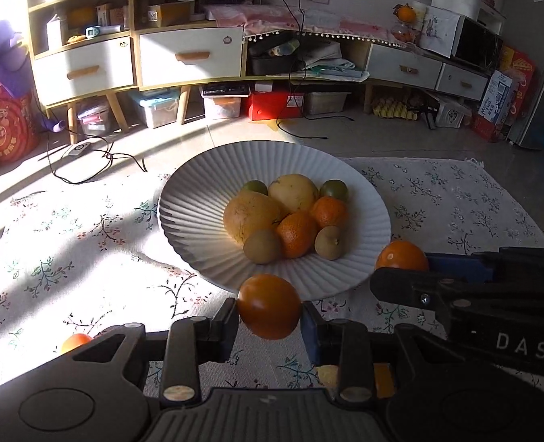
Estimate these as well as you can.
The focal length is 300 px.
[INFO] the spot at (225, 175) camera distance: 0.30 m
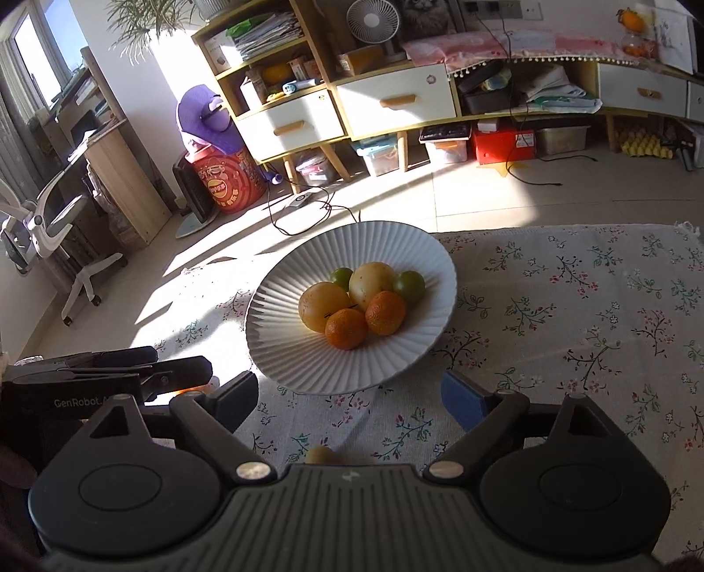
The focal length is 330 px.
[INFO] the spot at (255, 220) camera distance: 1.22 m
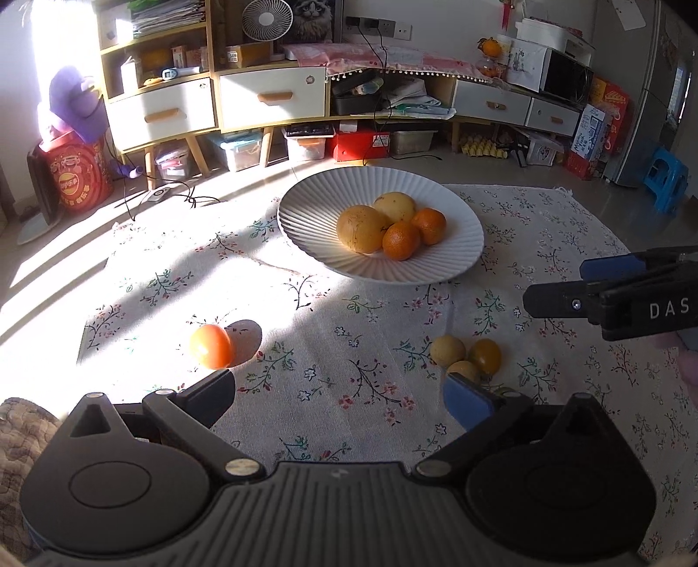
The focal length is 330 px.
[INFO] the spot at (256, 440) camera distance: 0.19 m
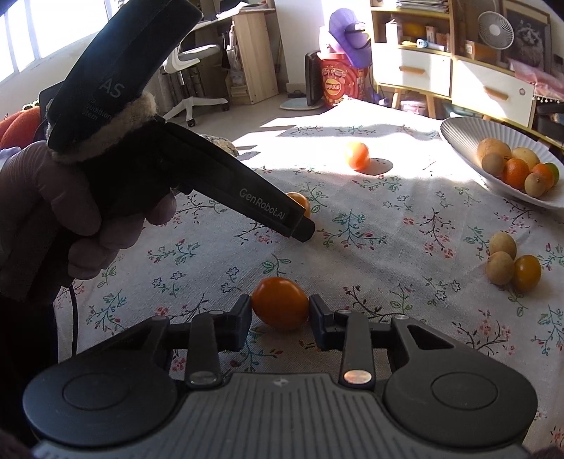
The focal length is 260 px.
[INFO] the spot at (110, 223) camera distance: 0.10 m
